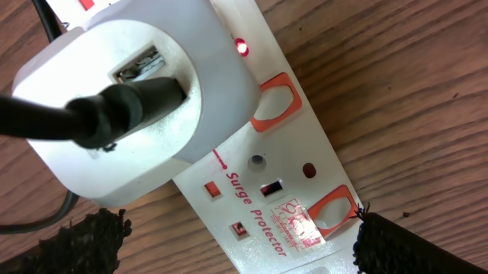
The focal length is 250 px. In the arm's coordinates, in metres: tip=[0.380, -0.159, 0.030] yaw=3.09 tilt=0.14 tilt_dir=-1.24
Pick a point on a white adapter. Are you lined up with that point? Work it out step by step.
White adapter: at (169, 57)
Spot straight below the gripper: (243, 209)
Gap right in the image ≈ -0.015 m
Gap up in the image ≈ 0.061 m
Image right, in the arm's axes = (cos(yaw), sin(yaw)) = (cos(3.09), sin(3.09)) = (-0.999, 0.052)
Image up, in the arm's axes = (-sin(yaw), cos(yaw)) = (-0.052, -0.999)
Move = gap right × image right + gap up × image up = -0.015 × (-0.999, 0.052) + 0.061 × (-0.052, -0.999) = (0.012, -0.062) m
New position = tip + move = (0.380, -0.159) + (0.012, -0.062) = (0.392, -0.221) m
Length of the move = √(0.012² + (-0.062)²) = 0.063 m
Lined up (within 0.02 m)? 0.063 ≥ 0.02, so no
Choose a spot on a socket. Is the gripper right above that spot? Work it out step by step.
Socket: at (290, 175)
Spot straight below the gripper: (243, 209)
Gap right in the image ≈ 0.019 m
Gap up in the image ≈ 0.016 m
Image right, in the arm's axes = (cos(yaw), sin(yaw)) = (cos(3.09), sin(3.09)) = (-0.999, 0.052)
Image up, in the arm's axes = (-sin(yaw), cos(yaw)) = (-0.052, -0.999)
Move = gap right × image right + gap up × image up = 0.019 × (-0.999, 0.052) + 0.016 × (-0.052, -0.999) = (-0.020, -0.015) m
New position = tip + move = (0.380, -0.159) + (-0.020, -0.015) = (0.360, -0.174) m
Length of the move = √((-0.020)² + (-0.015)²) = 0.025 m
Lined up (within 0.02 m)? 0.025 ≥ 0.02, so no
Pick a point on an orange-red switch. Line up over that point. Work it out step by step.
Orange-red switch: at (335, 211)
Spot straight below the gripper: (243, 209)
Gap right in the image ≈ 0.040 m
Gap up in the image ≈ -0.001 m
Image right, in the arm's axes = (cos(yaw), sin(yaw)) = (cos(3.09), sin(3.09)) = (-0.999, 0.052)
Image up, in the arm's axes = (-sin(yaw), cos(yaw)) = (-0.052, -0.999)
Move = gap right × image right + gap up × image up = 0.040 × (-0.999, 0.052) + (-0.001) × (-0.052, -0.999) = (-0.040, 0.003) m
New position = tip + move = (0.380, -0.159) + (-0.040, 0.003) = (0.340, -0.156) m
Length of the move = √((-0.040)² + 0.003²) = 0.040 m
Lined up before the move (within 0.02 m)? 0.040 ≥ 0.02, so no
